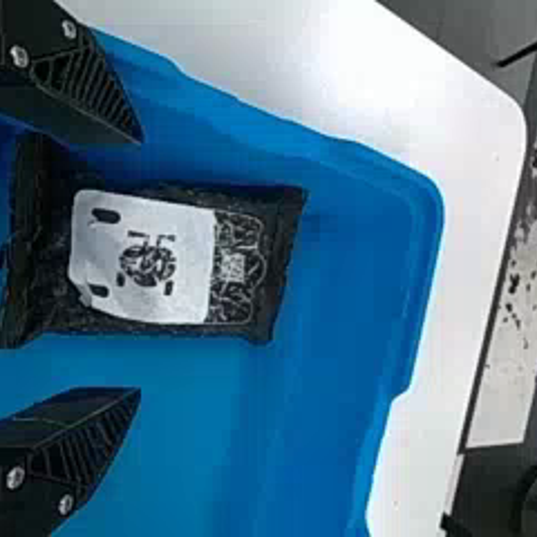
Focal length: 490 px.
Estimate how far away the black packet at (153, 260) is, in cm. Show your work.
Physical span ≈ 12.7 cm
Edge pixels: (10, 240), (284, 280)
Span in the image = sqrt((284 - 10)^2 + (280 - 240)^2) = 277 px
Distance from the camera = focal length * physical span / span in the image = 490 * 12.7 / 277 = 22.5 cm
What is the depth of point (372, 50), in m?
0.32
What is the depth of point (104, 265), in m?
0.21
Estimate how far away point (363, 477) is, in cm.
27.2
